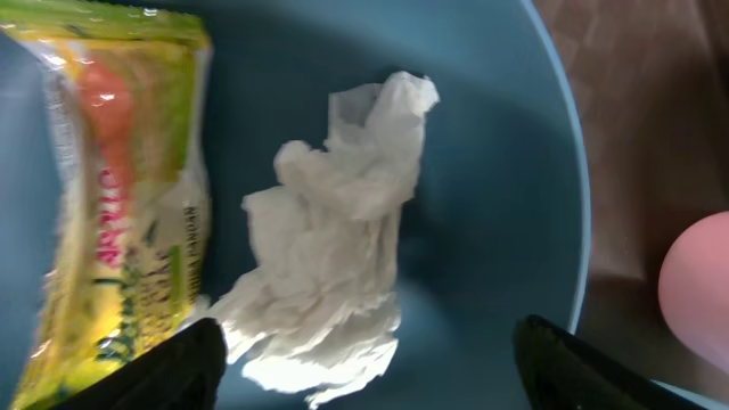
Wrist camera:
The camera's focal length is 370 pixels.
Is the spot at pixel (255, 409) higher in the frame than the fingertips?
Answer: No.
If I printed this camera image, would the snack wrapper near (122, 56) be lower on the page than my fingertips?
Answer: No.
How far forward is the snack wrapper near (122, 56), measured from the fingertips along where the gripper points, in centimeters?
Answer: Around 3.9 cm.
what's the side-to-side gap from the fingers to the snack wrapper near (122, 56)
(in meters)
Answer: Left 0.067 m.
